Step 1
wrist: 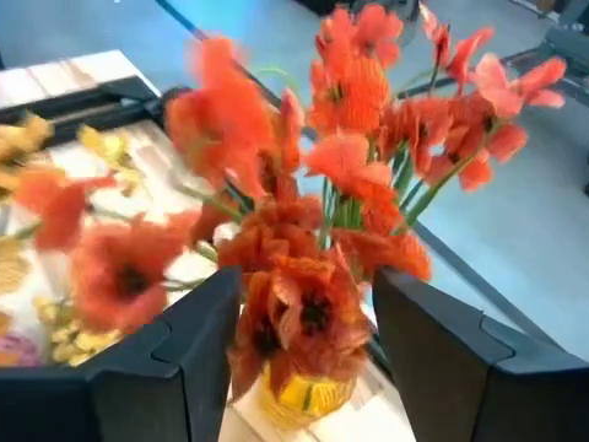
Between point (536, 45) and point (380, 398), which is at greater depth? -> point (536, 45)
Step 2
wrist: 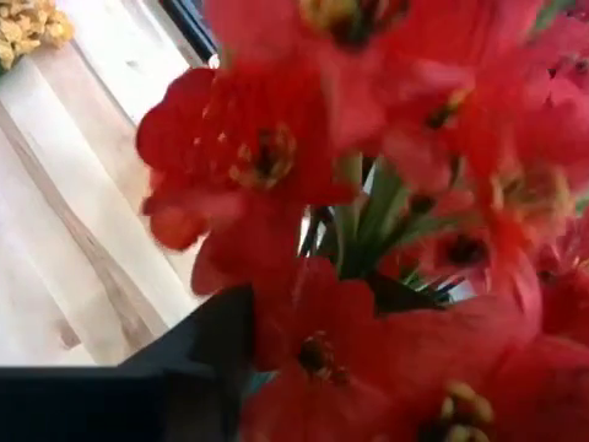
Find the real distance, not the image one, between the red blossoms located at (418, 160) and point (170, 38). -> 0.47 metres
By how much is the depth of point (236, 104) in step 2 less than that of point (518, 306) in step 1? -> 1.52 metres
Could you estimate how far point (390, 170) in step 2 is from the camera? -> 0.08 metres
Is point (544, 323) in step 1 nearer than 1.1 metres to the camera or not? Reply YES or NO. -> NO
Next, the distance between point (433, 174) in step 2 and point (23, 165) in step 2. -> 0.33 metres
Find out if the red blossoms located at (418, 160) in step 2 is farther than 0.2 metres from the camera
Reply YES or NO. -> NO
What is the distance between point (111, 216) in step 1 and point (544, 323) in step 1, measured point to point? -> 1.69 metres
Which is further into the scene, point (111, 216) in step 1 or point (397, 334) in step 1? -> point (111, 216) in step 1
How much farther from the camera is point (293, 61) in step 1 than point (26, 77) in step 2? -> 2.06 metres
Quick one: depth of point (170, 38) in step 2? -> 0.47 metres
